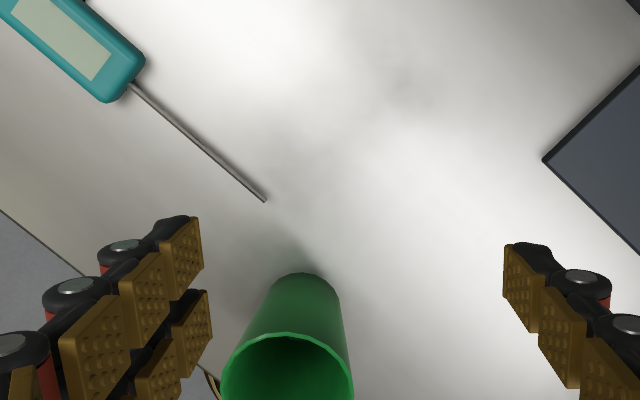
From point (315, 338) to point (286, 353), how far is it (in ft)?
0.33

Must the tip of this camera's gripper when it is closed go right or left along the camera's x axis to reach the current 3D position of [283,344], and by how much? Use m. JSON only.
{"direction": "left", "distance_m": 0.036}

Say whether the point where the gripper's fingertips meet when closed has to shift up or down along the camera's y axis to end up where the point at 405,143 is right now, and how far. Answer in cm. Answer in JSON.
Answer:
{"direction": "up", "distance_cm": 6.5}

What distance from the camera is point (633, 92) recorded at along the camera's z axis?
0.33 metres

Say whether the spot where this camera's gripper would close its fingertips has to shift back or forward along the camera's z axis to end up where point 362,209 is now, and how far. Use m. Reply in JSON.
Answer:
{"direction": "forward", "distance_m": 0.202}

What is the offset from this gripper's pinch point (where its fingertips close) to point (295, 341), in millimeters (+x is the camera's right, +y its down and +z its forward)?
(-28, 75, 228)

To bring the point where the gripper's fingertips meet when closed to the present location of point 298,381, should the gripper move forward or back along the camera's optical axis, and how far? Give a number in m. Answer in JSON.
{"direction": "forward", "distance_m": 0.187}

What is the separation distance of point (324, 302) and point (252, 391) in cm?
6.9

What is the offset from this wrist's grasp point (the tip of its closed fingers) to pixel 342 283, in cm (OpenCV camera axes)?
(0.6, 3.1, 21.8)

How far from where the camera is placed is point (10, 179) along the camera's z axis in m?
0.38

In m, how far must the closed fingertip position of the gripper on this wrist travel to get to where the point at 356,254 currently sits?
0.21

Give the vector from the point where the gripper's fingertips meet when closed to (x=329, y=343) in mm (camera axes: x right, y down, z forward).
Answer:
(-5, 49, 124)

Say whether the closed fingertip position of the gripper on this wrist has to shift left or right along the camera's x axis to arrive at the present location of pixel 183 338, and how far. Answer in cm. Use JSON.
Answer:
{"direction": "left", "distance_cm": 5.0}

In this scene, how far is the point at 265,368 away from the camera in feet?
1.16

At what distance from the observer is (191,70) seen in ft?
1.15

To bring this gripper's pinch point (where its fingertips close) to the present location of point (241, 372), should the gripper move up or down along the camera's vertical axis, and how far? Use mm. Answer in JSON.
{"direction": "down", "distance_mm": 76}

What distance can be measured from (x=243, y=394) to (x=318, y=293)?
0.253ft

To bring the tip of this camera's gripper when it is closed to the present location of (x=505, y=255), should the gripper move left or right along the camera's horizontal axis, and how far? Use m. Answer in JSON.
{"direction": "right", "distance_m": 0.049}

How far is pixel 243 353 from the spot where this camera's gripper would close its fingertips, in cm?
18.8

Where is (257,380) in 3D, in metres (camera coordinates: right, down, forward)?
(-0.039, 0.113, 0.339)
